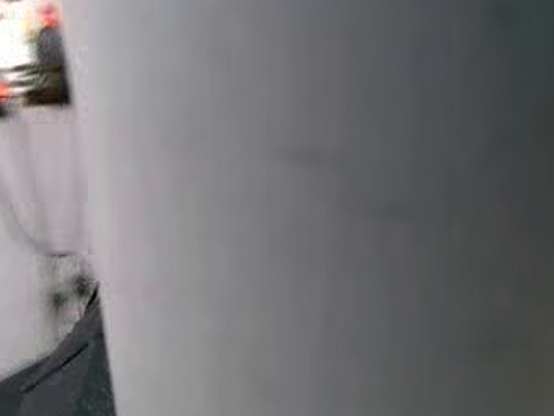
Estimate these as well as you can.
**Is the leg @ (375, 194) at less than 0.03 meters from the camera? (yes/no)**
no

**Is the spot at (523, 23) at less than 0.03 meters from the camera? (yes/no)**
no

**Is the spot at (183, 33) at less than 0.09 meters from the camera? (yes/no)**
yes

**Is the spot at (507, 190) at less than 0.03 meters from the camera? (yes/no)**
no

**Is the spot at (316, 232) at less than 0.1 meters from the camera? (yes/no)**
yes

